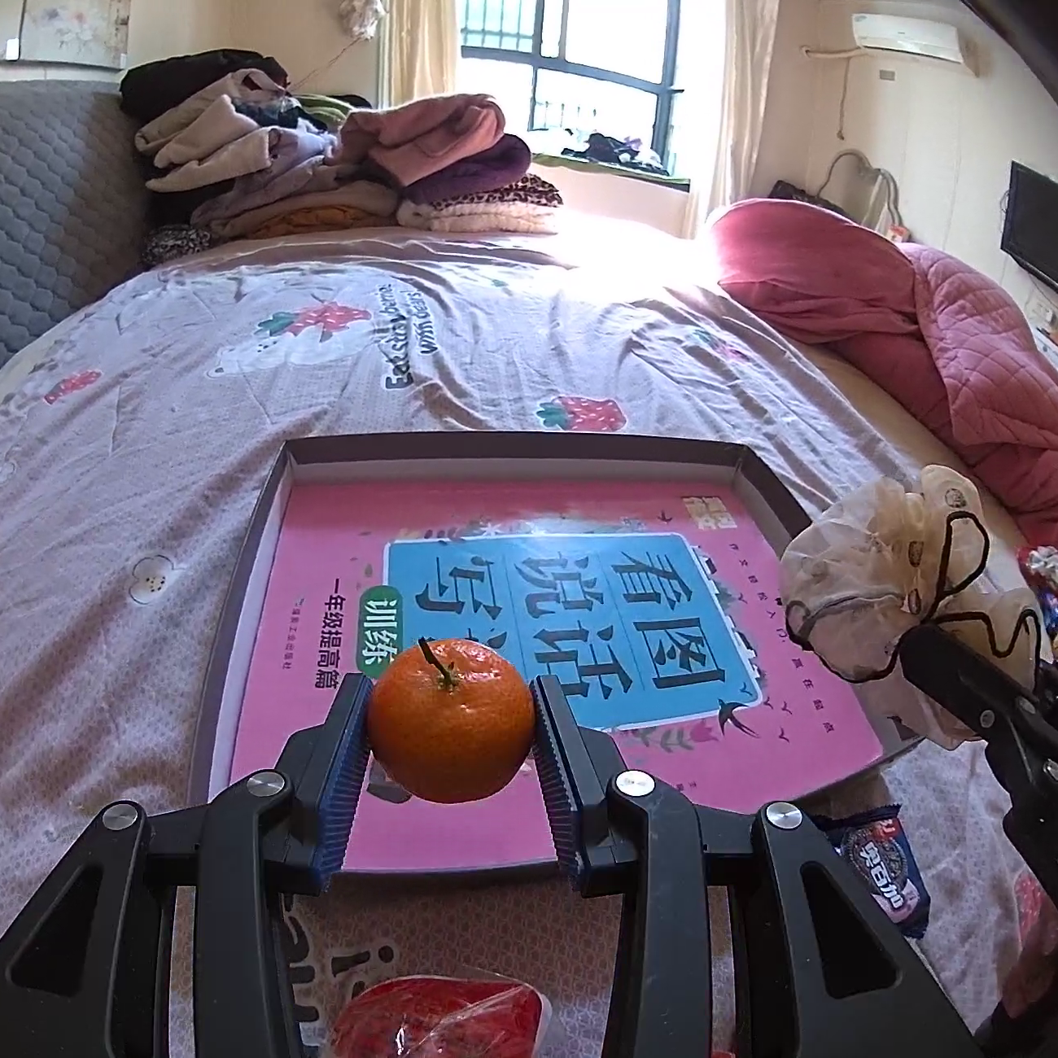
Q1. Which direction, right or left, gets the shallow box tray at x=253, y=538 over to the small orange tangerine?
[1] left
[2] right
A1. 2

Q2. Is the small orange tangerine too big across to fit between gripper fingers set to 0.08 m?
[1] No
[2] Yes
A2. 1

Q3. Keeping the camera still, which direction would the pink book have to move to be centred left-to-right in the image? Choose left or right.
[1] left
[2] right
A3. 2

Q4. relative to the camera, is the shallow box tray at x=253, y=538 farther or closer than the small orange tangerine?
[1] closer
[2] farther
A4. 2

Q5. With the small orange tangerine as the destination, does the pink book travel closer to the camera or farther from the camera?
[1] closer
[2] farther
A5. 1

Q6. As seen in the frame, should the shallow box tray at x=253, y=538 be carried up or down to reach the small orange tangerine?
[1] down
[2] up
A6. 1

